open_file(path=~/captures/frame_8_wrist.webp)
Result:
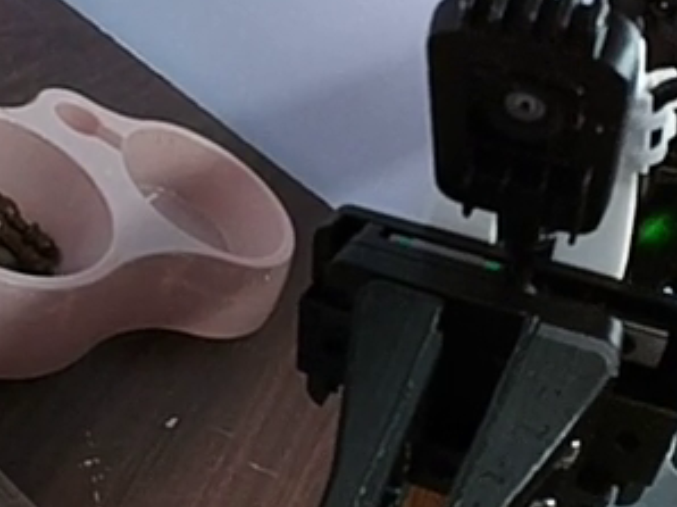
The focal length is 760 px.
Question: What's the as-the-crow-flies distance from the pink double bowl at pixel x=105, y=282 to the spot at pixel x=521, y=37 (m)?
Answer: 0.288 m.

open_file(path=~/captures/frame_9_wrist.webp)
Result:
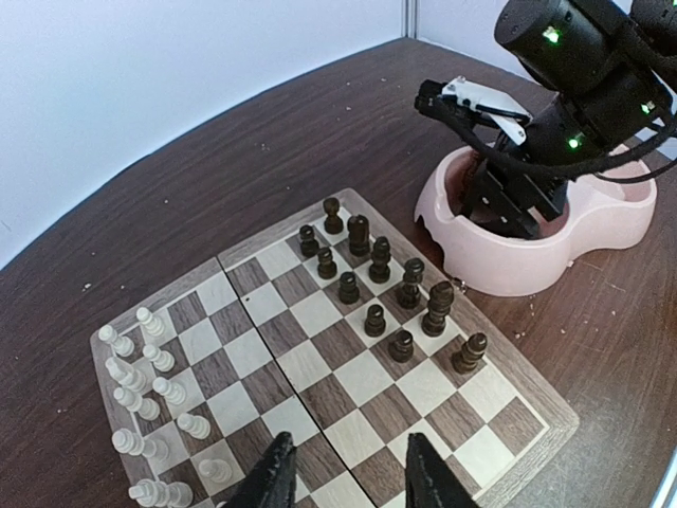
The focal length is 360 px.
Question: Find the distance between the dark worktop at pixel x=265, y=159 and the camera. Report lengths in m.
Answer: 0.421 m.

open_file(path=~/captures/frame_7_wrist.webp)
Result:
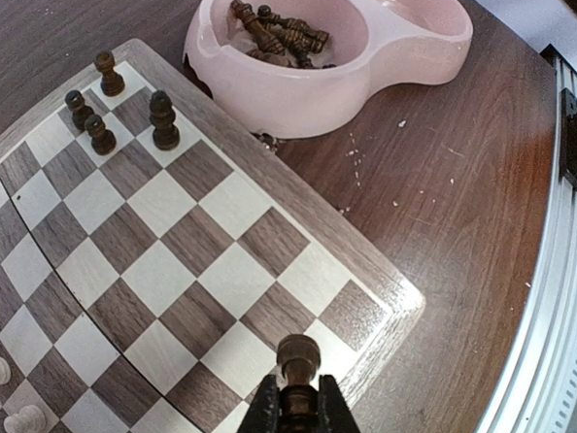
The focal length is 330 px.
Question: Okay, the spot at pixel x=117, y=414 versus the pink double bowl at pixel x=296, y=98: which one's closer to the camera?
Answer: The spot at pixel x=117, y=414.

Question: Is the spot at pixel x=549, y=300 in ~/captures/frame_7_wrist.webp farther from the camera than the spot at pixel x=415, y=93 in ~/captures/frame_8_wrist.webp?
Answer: No.

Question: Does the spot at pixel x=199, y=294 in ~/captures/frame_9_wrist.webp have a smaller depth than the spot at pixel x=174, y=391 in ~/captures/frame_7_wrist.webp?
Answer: No.

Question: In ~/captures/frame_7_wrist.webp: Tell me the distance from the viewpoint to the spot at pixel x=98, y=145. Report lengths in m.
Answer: 0.170 m.

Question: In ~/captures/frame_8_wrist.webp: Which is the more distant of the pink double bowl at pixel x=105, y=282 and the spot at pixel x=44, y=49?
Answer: The spot at pixel x=44, y=49.

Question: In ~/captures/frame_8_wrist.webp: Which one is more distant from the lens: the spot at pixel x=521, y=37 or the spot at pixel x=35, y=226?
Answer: The spot at pixel x=35, y=226.

